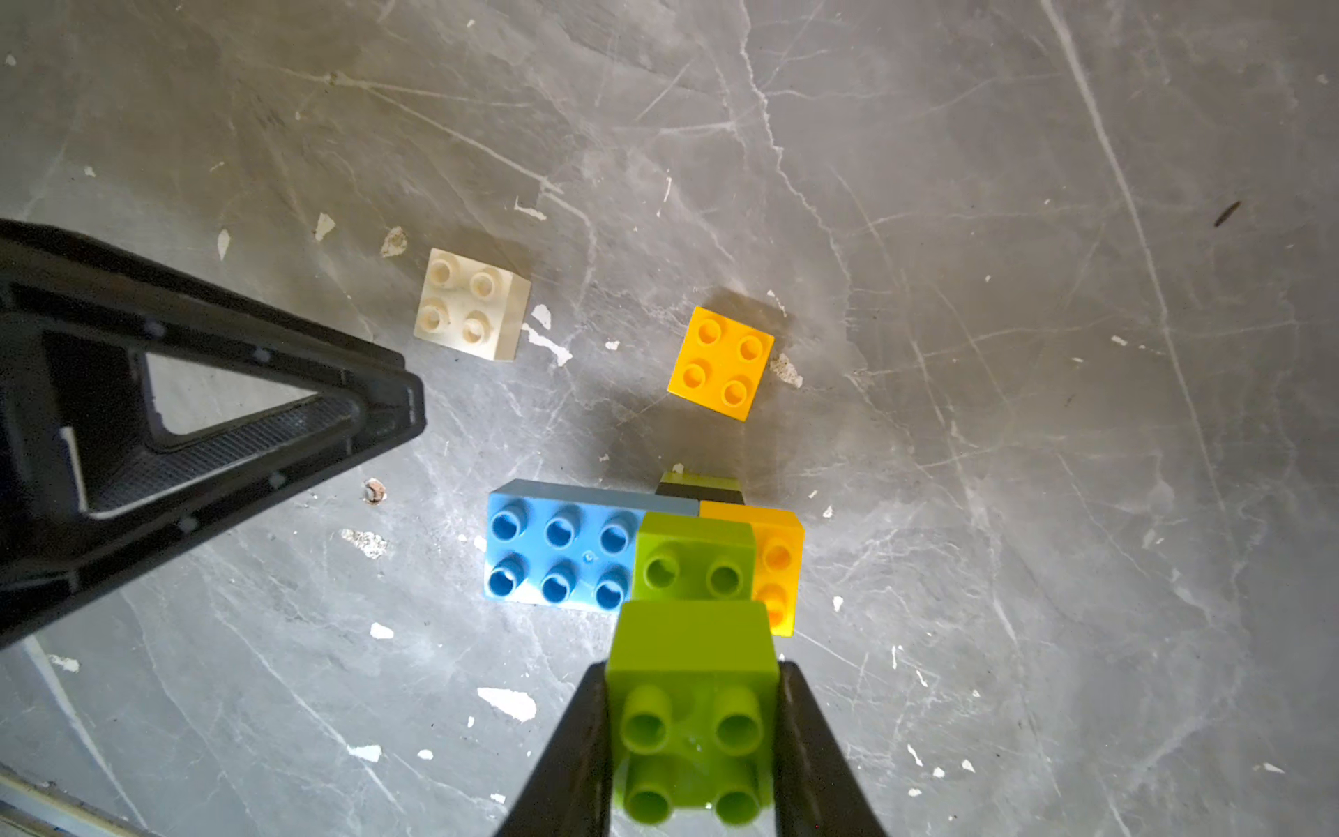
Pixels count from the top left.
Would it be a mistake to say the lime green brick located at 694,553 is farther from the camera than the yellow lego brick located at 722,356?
yes
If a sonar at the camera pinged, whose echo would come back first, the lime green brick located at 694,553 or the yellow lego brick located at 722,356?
the lime green brick
